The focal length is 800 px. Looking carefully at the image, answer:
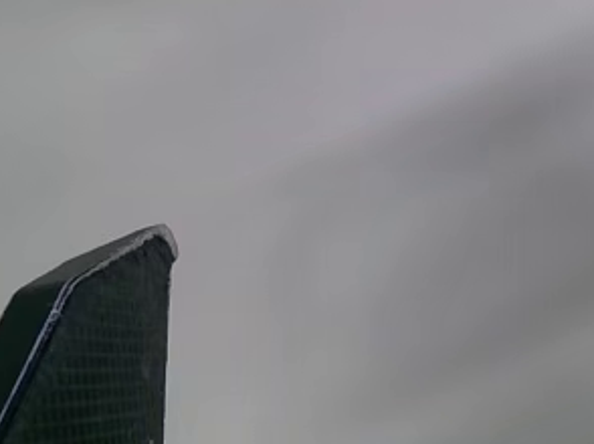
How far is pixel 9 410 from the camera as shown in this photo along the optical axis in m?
0.066

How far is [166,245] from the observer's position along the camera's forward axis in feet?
0.354

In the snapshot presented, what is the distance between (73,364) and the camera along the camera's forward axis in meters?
0.075

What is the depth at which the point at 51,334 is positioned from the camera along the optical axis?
73 millimetres

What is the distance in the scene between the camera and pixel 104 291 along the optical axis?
8.4 cm

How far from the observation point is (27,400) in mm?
68

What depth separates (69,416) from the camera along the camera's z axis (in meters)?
0.073
